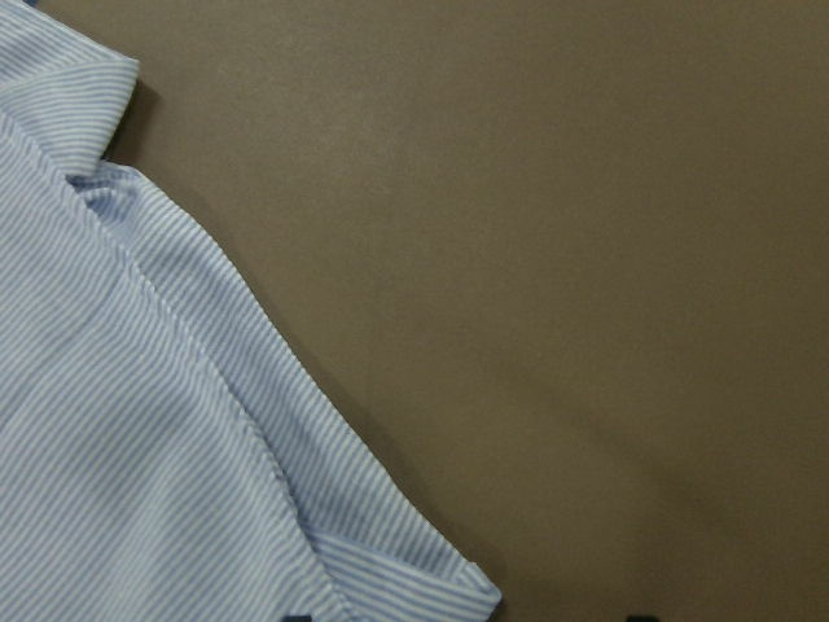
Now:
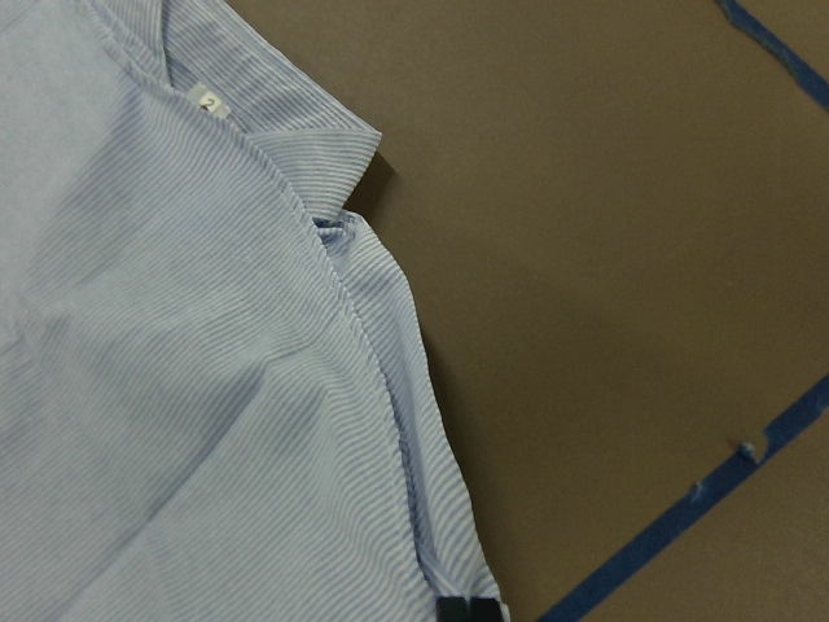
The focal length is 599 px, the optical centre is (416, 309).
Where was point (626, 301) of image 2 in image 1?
out of view
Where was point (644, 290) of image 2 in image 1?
out of view
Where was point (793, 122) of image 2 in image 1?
out of view
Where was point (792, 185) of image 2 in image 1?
out of view
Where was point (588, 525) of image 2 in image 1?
out of view
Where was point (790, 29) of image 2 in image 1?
out of view
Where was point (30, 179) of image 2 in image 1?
out of view
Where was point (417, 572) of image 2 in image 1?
out of view
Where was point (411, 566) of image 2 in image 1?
out of view
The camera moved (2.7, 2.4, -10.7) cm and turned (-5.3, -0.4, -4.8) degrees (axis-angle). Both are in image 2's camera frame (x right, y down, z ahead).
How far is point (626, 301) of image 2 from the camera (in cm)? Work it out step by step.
In image 1: out of view, so can't triangulate
Estimated depth ≈ 26.5 cm
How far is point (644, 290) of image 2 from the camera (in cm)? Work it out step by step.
In image 1: out of view, so can't triangulate
Estimated depth ≈ 26.5 cm
